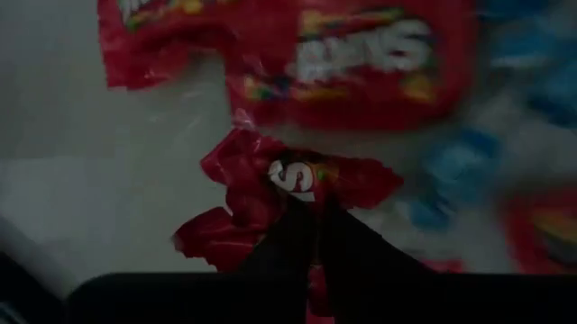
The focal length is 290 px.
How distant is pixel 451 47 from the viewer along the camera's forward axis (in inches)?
3.45

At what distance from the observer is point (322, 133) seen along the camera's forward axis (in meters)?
0.109

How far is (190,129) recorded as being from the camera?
0.126m

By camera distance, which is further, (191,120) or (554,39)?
(191,120)

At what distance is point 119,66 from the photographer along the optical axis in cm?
11.1

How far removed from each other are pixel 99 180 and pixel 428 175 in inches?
5.98

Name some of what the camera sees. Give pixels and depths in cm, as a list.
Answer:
- red packet (270, 194): 10.4 cm

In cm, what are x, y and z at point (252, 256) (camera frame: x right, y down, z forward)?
(-0.8, 2.0, 6.4)

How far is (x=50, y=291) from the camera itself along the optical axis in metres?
0.179

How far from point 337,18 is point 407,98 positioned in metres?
0.034

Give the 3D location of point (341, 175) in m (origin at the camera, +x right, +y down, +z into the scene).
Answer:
(0.017, 0.004, 0.099)

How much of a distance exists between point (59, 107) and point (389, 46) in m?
0.153

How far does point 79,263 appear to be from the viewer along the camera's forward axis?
16.6 cm

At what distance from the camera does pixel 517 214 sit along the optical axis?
10.0cm

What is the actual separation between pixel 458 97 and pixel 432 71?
1.2cm

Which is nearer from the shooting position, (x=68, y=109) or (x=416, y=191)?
(x=416, y=191)

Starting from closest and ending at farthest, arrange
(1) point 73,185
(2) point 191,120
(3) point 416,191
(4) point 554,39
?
(4) point 554,39 → (3) point 416,191 → (2) point 191,120 → (1) point 73,185

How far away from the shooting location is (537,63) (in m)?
0.082
